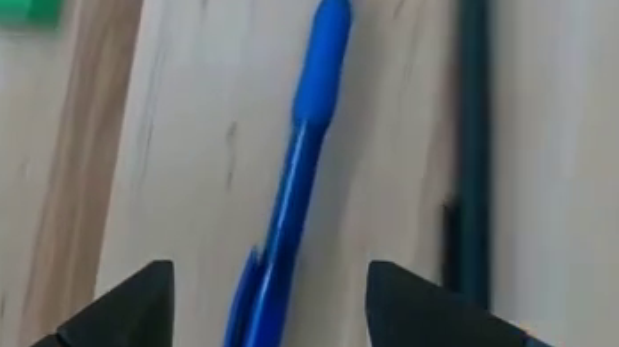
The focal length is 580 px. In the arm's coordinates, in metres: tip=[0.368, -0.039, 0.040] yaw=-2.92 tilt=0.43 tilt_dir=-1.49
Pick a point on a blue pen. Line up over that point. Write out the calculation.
Blue pen: at (281, 228)
Spot straight below the gripper: (254, 273)
Gap right in the picture ≈ 0.007 m
Gap up in the picture ≈ 0.013 m
Picture right, in the arm's axes = (cos(yaw), sin(yaw)) = (cos(-2.92), sin(-2.92)) = (-0.976, -0.220)
Picture up, in the arm's axes = (-sin(yaw), cos(yaw)) = (0.220, -0.976)
Move = gap right * picture right + gap up * picture up = 0.007 * (-0.976, -0.220) + 0.013 * (0.220, -0.976) = (-0.004, -0.014) m
New position = tip + move = (0.368, -0.039) + (-0.004, -0.014) = (0.364, -0.053) m
Distance to move = sqrt((-0.004)^2 + (-0.014)^2) = 0.015 m
Already lined up (within 0.02 m)? 0.015 < 0.02, so yes
